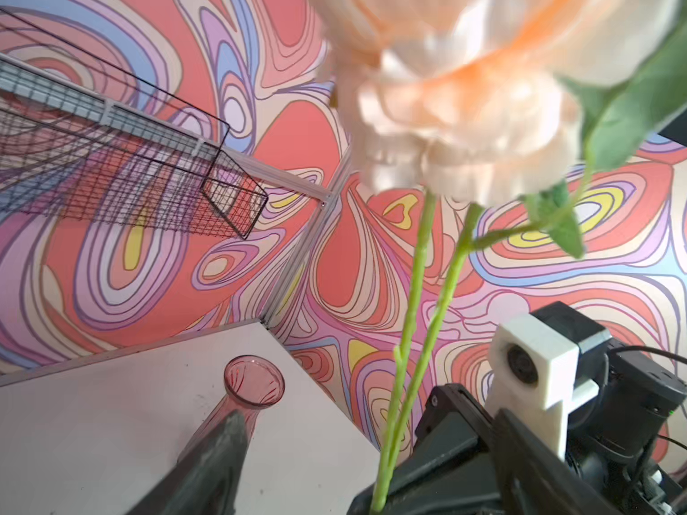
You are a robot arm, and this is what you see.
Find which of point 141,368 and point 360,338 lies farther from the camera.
Point 360,338 is the farther one.
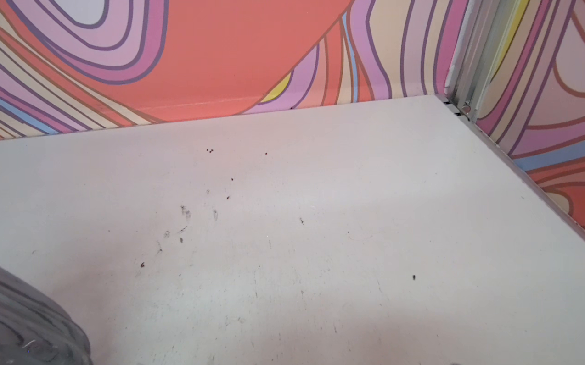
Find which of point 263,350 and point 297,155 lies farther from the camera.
Point 297,155 is the farther one.
